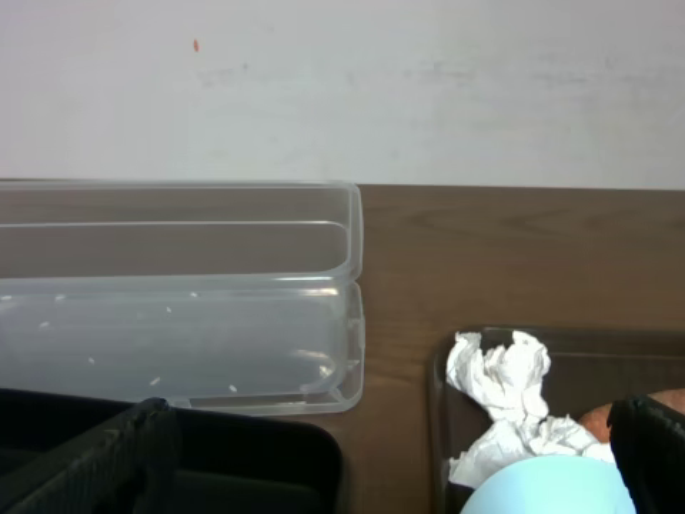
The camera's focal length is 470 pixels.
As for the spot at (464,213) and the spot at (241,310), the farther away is the spot at (464,213).
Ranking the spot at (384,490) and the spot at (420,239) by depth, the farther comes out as the spot at (420,239).
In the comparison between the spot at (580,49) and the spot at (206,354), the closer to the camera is the spot at (206,354).
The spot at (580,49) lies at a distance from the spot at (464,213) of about twenty-four centimetres.
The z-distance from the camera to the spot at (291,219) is thirty-seven centimetres.
